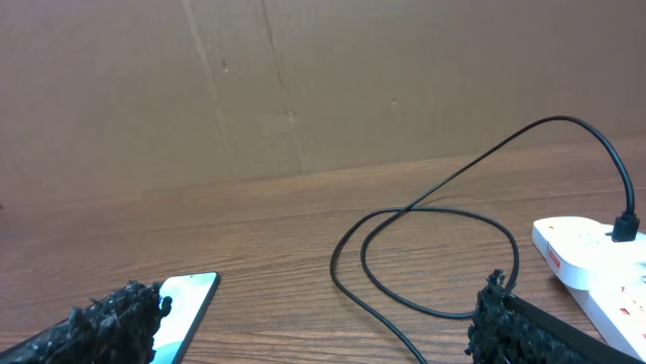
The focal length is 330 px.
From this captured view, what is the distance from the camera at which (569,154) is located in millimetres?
521

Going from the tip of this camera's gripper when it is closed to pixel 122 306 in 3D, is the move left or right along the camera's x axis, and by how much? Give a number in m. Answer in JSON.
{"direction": "left", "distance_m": 0.047}

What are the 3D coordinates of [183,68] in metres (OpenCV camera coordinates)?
(-0.259, -0.212, 0.617)

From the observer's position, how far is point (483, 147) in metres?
0.590

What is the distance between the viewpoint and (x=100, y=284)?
0.458m

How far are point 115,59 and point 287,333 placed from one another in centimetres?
61.5

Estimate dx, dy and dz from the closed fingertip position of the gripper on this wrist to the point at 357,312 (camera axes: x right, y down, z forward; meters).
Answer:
(0.038, 0.096, 0.229)

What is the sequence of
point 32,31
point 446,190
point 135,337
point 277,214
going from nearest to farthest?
1. point 135,337
2. point 446,190
3. point 277,214
4. point 32,31

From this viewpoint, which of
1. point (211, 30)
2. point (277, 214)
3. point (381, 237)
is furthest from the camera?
point (211, 30)

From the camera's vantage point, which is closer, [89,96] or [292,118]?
[292,118]

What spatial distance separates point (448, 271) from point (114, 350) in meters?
0.336

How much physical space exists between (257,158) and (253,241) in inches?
9.34

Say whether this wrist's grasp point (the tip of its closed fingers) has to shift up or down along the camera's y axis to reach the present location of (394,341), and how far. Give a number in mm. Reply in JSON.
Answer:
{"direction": "down", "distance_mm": 107}

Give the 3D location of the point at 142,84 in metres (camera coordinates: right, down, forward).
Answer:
(-0.351, -0.190, 0.644)

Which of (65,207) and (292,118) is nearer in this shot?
(292,118)

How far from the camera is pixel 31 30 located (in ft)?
2.076

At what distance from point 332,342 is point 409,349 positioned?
2.81 inches

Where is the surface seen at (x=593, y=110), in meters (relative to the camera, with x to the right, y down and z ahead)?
(0.452, -0.115, 0.536)

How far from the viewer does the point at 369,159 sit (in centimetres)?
63.4

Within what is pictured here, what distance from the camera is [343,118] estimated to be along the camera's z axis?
23.99 inches

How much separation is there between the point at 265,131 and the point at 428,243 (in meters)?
0.384

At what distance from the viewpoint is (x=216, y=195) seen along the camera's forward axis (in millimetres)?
659

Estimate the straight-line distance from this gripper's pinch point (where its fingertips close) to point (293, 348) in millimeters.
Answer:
242

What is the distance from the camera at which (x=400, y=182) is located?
551 mm

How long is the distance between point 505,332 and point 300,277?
0.325 meters

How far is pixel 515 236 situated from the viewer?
378 millimetres
